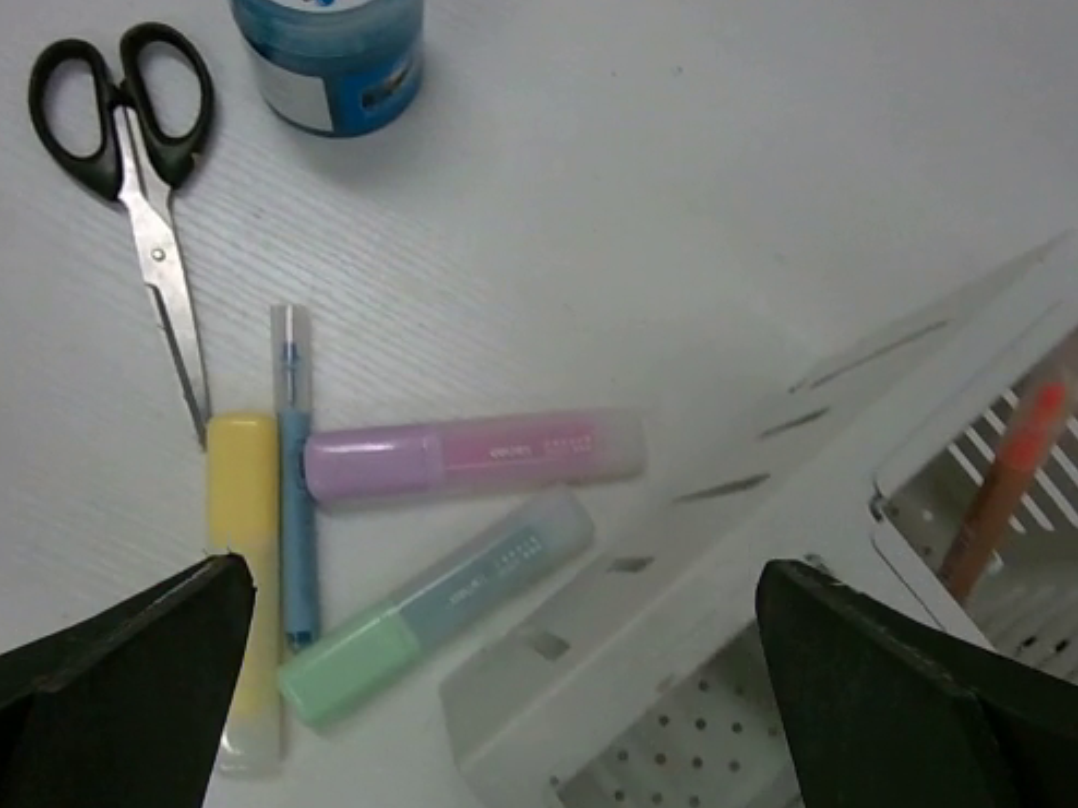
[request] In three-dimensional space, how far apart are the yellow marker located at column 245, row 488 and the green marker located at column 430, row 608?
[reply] 0.073 m
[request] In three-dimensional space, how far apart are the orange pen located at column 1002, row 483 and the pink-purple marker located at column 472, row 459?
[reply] 0.158 m
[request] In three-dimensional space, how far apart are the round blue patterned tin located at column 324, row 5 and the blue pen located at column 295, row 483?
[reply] 0.149 m
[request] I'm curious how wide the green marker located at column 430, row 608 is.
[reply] 0.023 m
